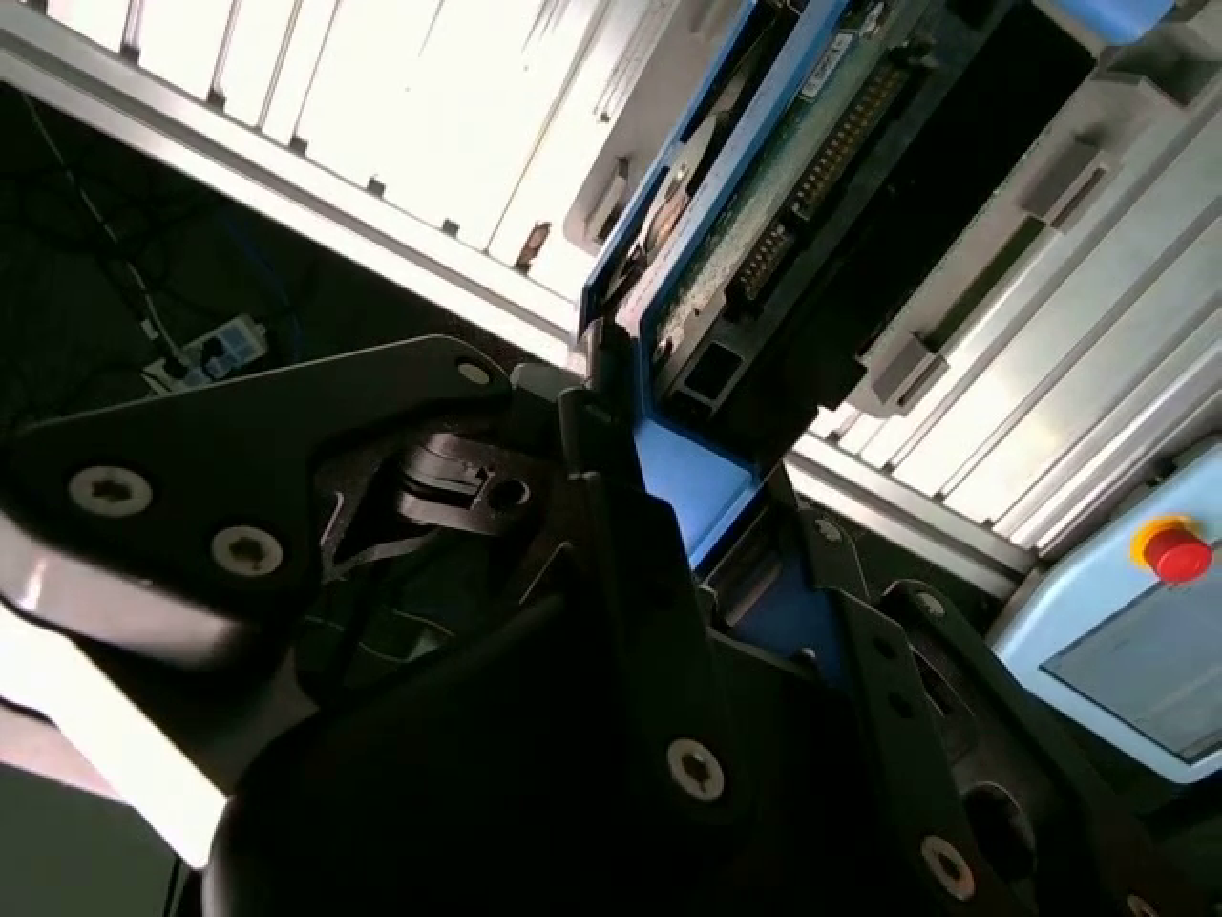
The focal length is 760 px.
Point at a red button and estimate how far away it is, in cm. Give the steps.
Pixel: (1177, 554)
Edge pixels: (1157, 535), (1197, 575)
Apparent size = sqrt((1197 - 1157)^2 + (575 - 535)^2) = 57 px
Actual size: about 2.9 cm
Depth = focal length * actual size / apparent size = 760 * 2.9 / 57 = 38.7 cm
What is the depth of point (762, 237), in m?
0.125
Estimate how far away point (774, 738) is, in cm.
8.2
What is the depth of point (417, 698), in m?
0.068
